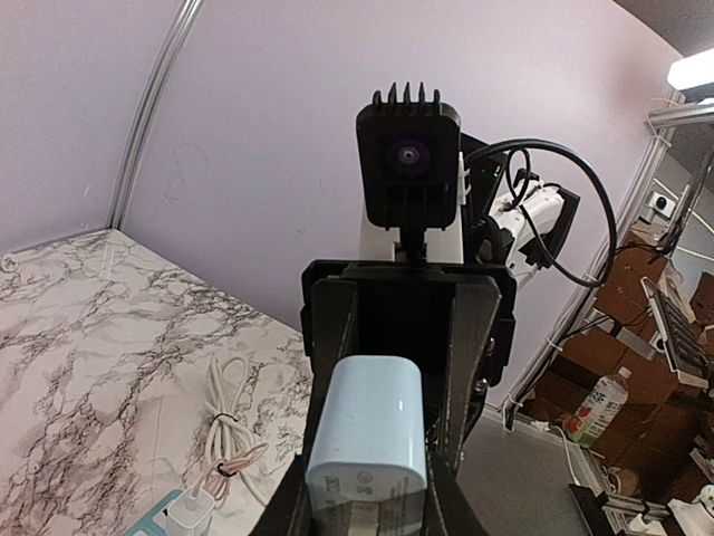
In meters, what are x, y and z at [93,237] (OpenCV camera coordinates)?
(-0.586, -0.083, 0.668)

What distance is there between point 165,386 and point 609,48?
3.255 feet

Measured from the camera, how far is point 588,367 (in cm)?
194.2

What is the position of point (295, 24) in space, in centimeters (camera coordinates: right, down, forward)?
(-13.9, -50.7, 63.7)

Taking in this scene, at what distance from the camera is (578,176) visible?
0.646 metres

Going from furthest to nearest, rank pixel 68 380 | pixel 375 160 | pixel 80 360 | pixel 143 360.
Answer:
pixel 143 360 > pixel 80 360 > pixel 68 380 > pixel 375 160

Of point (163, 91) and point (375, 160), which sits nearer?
point (375, 160)

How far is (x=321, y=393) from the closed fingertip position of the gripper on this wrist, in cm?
3.5

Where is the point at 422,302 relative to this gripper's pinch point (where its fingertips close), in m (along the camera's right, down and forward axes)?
(0.025, -0.042, 0.071)

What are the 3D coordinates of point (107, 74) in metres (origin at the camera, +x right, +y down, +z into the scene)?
(-0.499, -0.391, 0.544)

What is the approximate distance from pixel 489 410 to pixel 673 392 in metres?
2.231

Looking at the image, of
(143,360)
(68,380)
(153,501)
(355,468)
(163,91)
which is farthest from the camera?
(163,91)

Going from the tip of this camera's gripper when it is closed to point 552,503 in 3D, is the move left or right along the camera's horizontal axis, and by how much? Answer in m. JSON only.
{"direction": "right", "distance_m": 0.335}

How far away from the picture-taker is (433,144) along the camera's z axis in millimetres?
127

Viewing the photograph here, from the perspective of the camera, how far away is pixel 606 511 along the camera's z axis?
0.542 m

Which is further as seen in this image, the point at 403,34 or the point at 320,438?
the point at 403,34

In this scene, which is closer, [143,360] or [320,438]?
[320,438]

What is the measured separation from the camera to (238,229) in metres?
0.756

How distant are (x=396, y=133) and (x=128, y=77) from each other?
78.1 cm

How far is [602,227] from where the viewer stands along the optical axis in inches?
25.97

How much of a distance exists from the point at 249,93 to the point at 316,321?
0.698 m

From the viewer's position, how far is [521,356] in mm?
763

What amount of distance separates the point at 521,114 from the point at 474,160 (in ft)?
1.754

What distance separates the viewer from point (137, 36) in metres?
0.560

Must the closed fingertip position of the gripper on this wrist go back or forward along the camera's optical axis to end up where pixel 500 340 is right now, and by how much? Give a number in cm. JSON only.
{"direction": "forward", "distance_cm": 8.6}

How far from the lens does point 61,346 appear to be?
1.278ft

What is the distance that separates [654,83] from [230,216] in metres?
0.960
